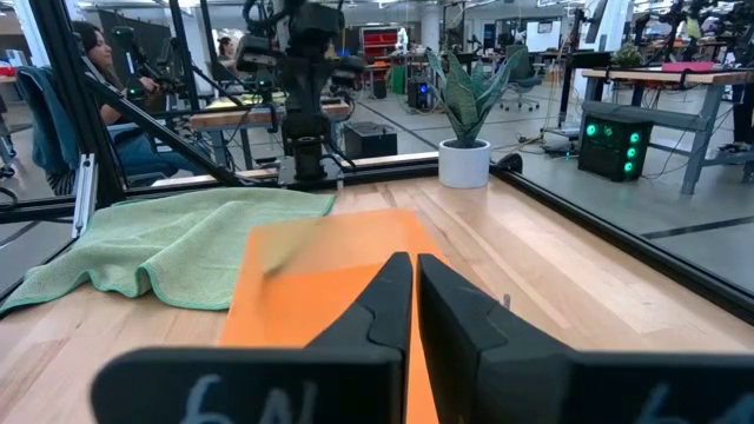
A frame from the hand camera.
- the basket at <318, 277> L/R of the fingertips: left
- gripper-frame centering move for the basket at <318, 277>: 0.080 meters left; 0.184 meters down
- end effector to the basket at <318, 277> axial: 0.313 meters
